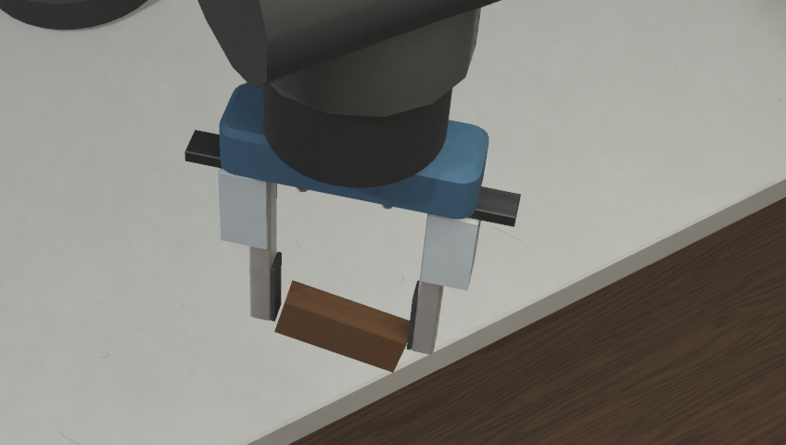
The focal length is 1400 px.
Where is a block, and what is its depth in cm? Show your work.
Pixel: (343, 326)
Opposite edges: (284, 306), (404, 347)
Size in pixels = sqrt((404 - 284)**2 + (347 - 306)**2) = 127 px
Physical size ~ 5.6 cm
Distance = focal length * physical size / size in pixels = 1400 * 5.6 / 127 = 61.7 cm
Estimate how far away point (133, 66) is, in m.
1.006
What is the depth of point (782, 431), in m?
1.531
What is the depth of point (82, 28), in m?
1.022
